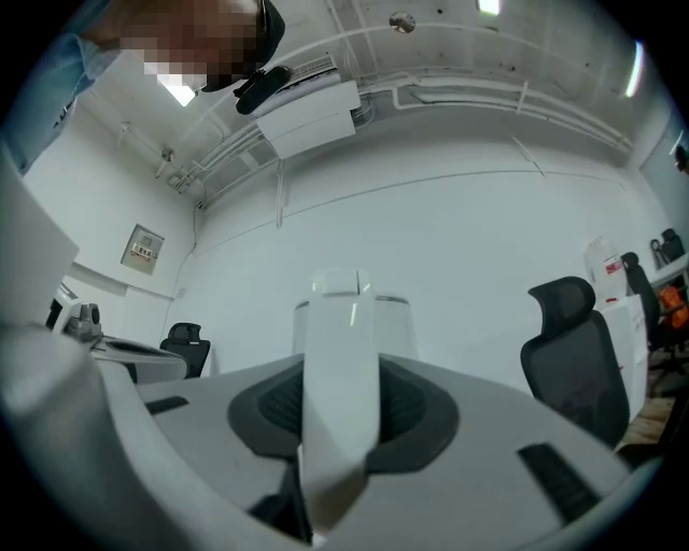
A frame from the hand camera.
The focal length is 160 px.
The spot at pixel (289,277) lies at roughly 1.1 metres from the camera.
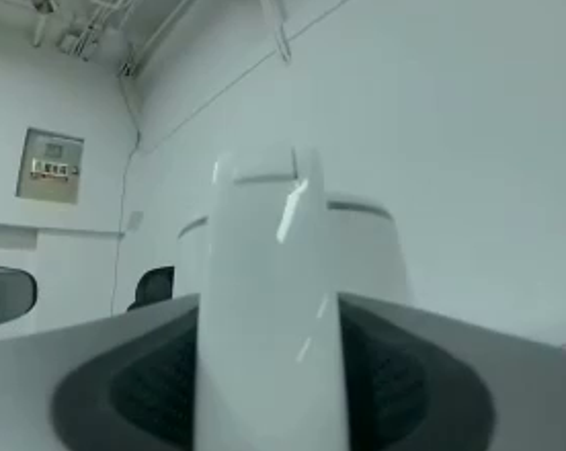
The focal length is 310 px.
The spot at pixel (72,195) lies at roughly 1.8 metres from the camera.
